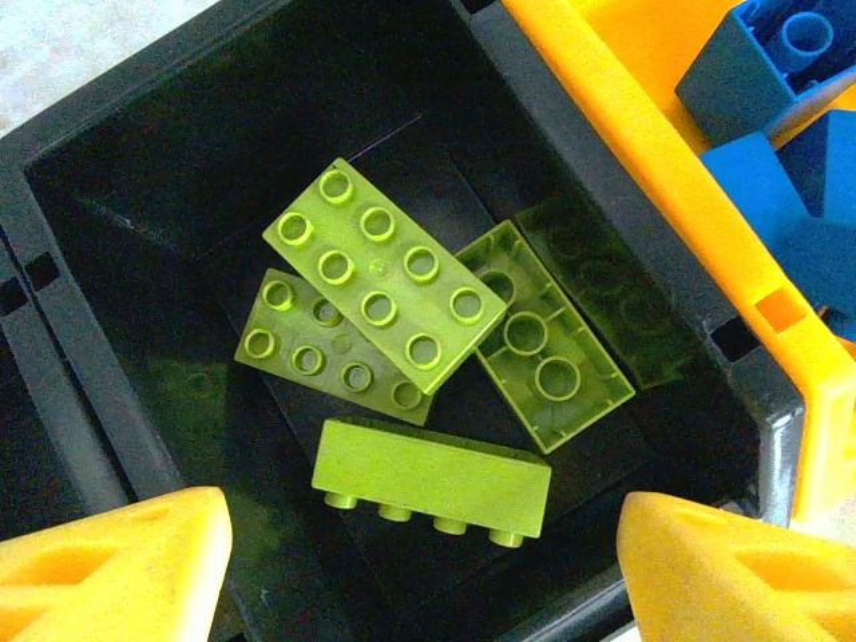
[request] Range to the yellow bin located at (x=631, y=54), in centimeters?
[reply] It's 18.6 cm away.
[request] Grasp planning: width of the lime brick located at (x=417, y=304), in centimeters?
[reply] 3.0 cm or so.
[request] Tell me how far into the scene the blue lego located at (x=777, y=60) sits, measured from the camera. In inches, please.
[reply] About 5.7 in.
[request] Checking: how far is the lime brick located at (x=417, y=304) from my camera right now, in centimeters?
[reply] 13.8 cm.
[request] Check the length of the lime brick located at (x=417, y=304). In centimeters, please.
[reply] It measures roughly 6.3 cm.
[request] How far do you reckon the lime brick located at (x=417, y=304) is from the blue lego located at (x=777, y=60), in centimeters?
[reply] Just about 12.2 cm.
